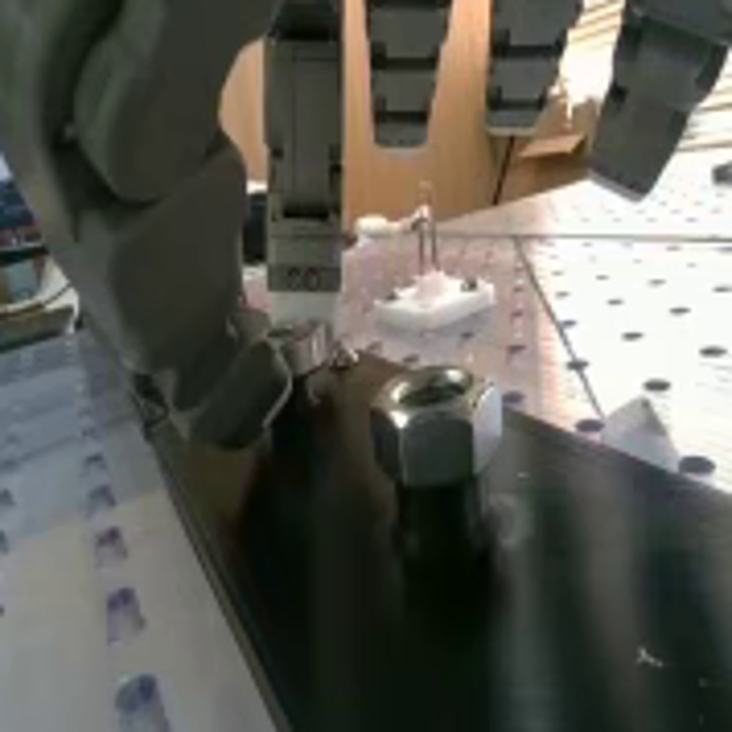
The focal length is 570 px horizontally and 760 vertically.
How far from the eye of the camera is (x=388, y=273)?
1.115 feet

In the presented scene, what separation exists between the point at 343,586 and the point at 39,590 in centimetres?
7.2

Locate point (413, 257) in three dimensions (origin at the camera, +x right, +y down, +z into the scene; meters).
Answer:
(0.032, -0.055, 0.373)

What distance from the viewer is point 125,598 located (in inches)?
4.31

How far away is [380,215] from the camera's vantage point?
3.029 meters

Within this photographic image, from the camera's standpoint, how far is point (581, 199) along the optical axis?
1.572 feet

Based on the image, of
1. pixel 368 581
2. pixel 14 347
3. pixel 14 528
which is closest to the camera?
pixel 368 581

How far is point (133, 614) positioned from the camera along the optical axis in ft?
0.344

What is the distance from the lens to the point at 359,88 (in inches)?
114.84

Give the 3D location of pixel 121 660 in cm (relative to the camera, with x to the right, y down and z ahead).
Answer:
(-4.1, 3.7, 9.5)

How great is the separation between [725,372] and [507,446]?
67 millimetres

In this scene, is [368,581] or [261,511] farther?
[261,511]

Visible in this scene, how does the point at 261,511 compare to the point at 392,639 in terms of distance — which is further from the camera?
the point at 261,511

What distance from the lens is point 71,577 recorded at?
119mm

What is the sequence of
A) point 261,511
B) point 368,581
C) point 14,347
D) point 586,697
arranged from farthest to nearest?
point 14,347
point 261,511
point 368,581
point 586,697

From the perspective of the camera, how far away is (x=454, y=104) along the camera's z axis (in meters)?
3.235

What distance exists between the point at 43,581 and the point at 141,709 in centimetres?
5.0

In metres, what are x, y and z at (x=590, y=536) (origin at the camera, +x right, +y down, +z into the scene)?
(0.034, 0.019, 0.085)

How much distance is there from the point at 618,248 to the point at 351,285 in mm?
146

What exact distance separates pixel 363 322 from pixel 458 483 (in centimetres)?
16.6

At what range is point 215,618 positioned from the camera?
0.325 ft

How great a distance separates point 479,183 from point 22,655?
346.4cm

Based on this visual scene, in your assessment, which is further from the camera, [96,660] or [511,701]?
[96,660]
